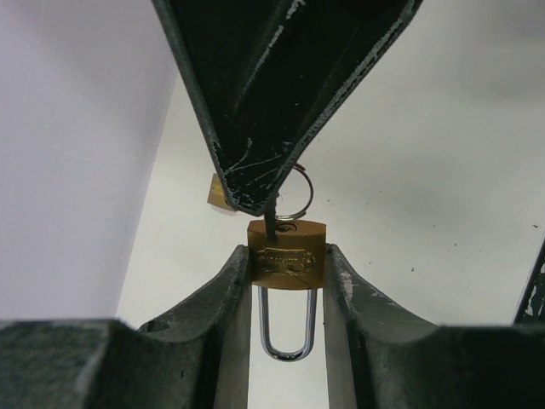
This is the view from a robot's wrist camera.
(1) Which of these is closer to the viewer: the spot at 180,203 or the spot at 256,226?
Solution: The spot at 256,226.
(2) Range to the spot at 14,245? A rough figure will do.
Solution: About 70cm.
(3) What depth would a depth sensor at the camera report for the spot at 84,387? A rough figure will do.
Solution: About 3cm.
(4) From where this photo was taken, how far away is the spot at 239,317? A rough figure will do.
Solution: About 9cm.
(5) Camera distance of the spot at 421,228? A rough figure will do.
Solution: About 37cm.
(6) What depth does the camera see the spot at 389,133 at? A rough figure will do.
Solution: About 41cm.
